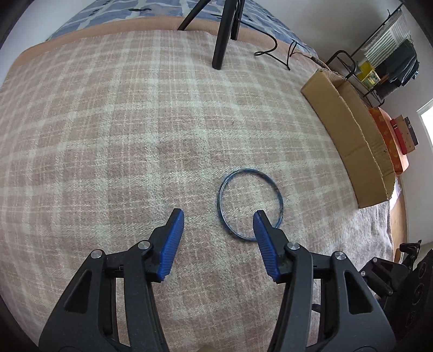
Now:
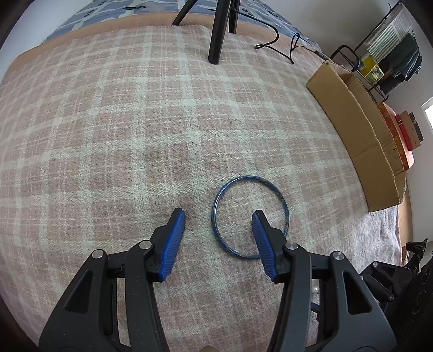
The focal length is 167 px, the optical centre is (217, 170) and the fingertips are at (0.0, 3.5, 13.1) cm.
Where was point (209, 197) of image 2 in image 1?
[214, 185]
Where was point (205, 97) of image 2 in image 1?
[210, 100]
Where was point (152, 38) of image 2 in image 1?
[160, 43]
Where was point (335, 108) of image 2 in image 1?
[327, 112]
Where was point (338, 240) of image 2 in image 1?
[329, 231]
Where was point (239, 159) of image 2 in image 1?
[240, 154]
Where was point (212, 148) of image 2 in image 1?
[217, 144]
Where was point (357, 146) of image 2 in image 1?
[346, 146]
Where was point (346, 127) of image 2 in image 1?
[336, 129]
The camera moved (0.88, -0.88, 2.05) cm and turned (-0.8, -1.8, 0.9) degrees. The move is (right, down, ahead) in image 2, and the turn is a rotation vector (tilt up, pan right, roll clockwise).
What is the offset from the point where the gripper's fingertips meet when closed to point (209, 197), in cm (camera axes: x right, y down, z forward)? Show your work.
In image 1: (214, 185)
Lens distortion: small
With the camera's turn undone = (214, 185) rotated by (0.8, 1.8, -0.9) degrees = (219, 183)
Disparity in y = 183 - 197 = -14 px
Pixels from centre = 183 - 170 = 13 px
Depth = (focal length * move down - pixels from centre * move ahead) / disparity = (167 * (-0.88) - 13 * 2.05) / (-14) = (-146.96 - 26.65) / (-14) = -173.61 / (-14) = 12.4 cm
Right of the camera = (x - centre x) * depth / focal length = (209 - 217) * 12.4 / 167 = -0.6 cm
Down from the camera = (y - centre y) * depth / focal length = (197 - 170) * 12.4 / 167 = 2.0 cm
Offset = (right, down, depth) - fingertips = (-0.6, 2.0, 12.4) - (0.0, 3.5, 13.1) = (-0.6, -1.5, -0.7) cm
Is that point where the fingertips would close? maybe
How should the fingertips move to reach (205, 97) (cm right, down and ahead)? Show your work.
In image 1: (210, 100)
Lens distortion: small
With the camera's turn undone = (210, 100) rotated by (0.8, 1.8, -0.9) degrees = (214, 97)
Disparity in x = 214 - 205 = 9 px, too small to triangulate
Estimated depth: about 15.8 cm
Right of the camera: about -1.2 cm
Down from the camera: about -7.4 cm
Offset = (right, down, depth) - fingertips = (-1.2, -7.4, 15.8) - (0.0, 3.5, 13.1) = (-1.2, -10.9, 2.7) cm
Is that point where the fingertips would close? no
